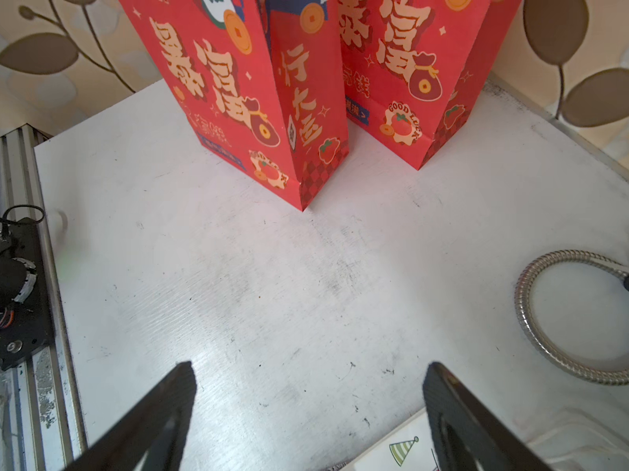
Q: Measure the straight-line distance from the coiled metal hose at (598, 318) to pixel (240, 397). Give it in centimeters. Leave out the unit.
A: 38.3
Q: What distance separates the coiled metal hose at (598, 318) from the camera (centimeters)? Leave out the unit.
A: 27.9
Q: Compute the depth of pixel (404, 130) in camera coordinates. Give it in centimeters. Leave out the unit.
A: 34.1
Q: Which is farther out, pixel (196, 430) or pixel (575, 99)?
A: pixel (575, 99)
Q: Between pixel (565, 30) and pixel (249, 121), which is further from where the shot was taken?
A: pixel (565, 30)
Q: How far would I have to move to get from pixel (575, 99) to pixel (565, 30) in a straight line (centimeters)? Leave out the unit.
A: 8.4
